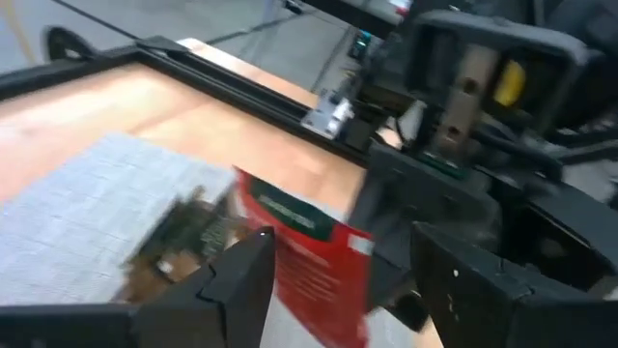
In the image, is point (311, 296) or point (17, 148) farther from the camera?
point (17, 148)

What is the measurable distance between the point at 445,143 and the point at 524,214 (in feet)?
0.18

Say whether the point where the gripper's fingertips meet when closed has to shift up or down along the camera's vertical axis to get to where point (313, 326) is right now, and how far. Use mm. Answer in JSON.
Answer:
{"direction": "down", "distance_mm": 37}

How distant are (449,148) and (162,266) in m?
0.16

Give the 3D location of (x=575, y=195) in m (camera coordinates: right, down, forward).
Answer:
(0.132, 0.009, 0.155)

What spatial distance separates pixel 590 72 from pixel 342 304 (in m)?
0.16

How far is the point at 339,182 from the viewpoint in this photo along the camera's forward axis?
0.43 m

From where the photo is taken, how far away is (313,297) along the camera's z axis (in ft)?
0.36

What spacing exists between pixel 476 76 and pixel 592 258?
92 mm

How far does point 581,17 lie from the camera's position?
0.15 metres

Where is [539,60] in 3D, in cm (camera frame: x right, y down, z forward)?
(7.7, -3.9, 10.4)

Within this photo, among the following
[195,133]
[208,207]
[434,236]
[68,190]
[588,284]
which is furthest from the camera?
[195,133]

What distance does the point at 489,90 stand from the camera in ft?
0.39

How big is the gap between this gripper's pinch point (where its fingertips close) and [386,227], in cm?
3.7

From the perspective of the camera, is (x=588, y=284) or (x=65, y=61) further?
(x=65, y=61)

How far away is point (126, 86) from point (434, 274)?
0.48 metres

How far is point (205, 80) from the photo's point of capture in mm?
486

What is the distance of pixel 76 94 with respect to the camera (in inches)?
15.19

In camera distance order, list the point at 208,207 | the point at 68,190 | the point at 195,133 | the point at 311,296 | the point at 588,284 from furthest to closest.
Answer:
the point at 195,133
the point at 68,190
the point at 208,207
the point at 588,284
the point at 311,296

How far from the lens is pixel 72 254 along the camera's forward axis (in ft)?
0.78

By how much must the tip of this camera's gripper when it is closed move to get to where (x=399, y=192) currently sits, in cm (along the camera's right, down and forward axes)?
(3.0, -1.2, 3.5)

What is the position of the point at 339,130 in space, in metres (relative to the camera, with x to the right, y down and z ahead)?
(0.043, -0.072, 0.490)

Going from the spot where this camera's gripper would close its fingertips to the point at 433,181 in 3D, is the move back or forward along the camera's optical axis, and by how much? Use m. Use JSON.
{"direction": "forward", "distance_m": 0.023}

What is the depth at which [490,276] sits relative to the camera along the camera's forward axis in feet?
0.21

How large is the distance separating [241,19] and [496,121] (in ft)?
13.68

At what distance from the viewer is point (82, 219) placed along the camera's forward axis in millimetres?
262

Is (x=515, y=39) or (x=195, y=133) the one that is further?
(x=195, y=133)
